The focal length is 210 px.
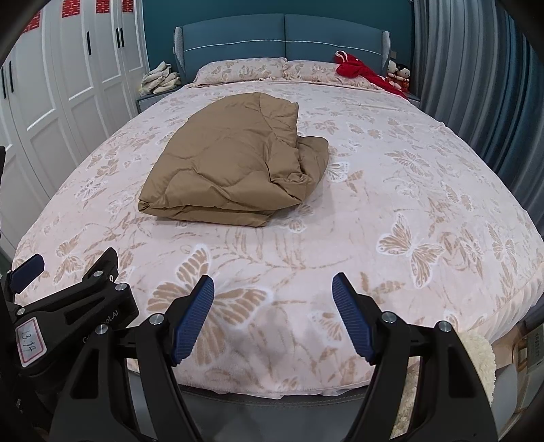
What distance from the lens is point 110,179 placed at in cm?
43.1

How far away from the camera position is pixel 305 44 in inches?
49.40

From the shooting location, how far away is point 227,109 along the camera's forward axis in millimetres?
376

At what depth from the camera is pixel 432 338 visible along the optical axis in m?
0.061

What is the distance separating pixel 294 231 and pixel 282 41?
5.867ft

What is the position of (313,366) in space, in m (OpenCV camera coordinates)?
(0.045, 0.157, 0.185)

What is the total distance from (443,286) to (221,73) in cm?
159.1

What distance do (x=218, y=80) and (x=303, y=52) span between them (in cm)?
76.2

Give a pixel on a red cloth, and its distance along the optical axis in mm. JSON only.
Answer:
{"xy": [360, 69], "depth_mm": 1128}

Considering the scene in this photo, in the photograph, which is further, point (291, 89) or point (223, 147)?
point (291, 89)

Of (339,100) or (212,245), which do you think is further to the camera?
(339,100)

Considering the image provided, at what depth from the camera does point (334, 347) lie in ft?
0.638

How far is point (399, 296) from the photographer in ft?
0.728

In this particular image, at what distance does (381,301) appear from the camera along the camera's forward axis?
22.1 centimetres

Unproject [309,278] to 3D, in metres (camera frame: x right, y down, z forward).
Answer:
(0.046, 0.071, 0.251)

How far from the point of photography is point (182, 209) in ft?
0.991

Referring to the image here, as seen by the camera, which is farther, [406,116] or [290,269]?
[406,116]

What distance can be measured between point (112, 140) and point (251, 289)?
2.774ft
